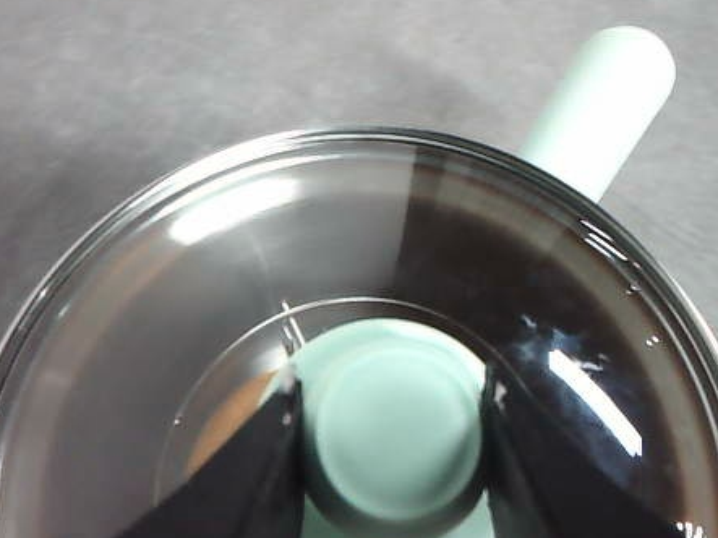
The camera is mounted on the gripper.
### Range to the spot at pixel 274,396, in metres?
0.113 m.

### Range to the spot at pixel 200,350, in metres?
Estimated at 0.173 m.

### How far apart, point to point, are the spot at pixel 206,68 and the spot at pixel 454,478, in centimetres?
28.6 cm

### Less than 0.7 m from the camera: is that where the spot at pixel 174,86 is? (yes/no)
Yes

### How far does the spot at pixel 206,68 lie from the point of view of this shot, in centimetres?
Approximately 34.8 cm.

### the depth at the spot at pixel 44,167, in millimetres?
Close to 326 mm.

